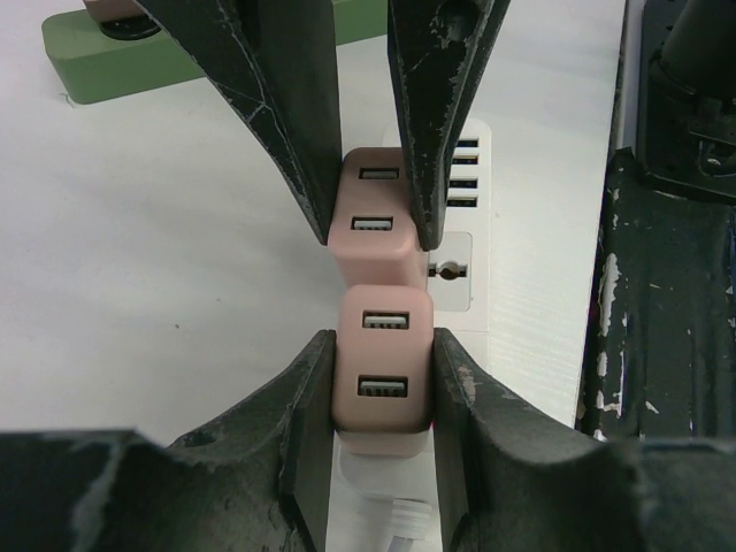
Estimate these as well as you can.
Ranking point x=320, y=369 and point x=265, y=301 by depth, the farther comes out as point x=265, y=301.
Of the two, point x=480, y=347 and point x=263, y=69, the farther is point x=480, y=347.
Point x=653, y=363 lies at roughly 0.21 m from the camera.
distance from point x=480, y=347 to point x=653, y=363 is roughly 0.08 m
